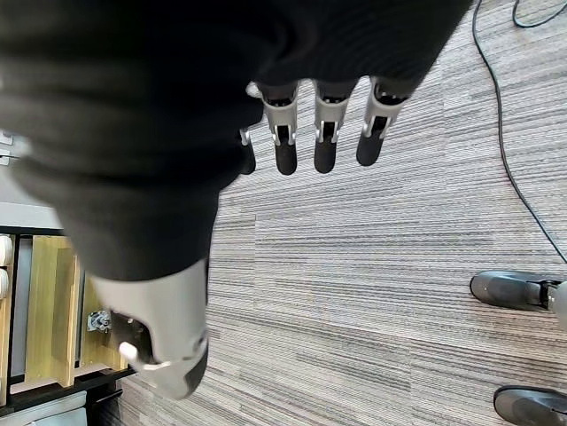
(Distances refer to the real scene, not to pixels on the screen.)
Point (83,35) lies at a distance from point (525,288) of about sixty centimetres.
The distance from the camera to point (363,330) is sixty-two centimetres.
Weighing point (83,35) against point (525,288) for camera distance, the nearer is point (83,35).
The distance from point (403,264) to point (363,330) is seventeen centimetres.
Point (331,40) sits six centimetres from the camera.
When point (63,272) and point (403,264) are compared by distance to the camera, the closer is point (403,264).
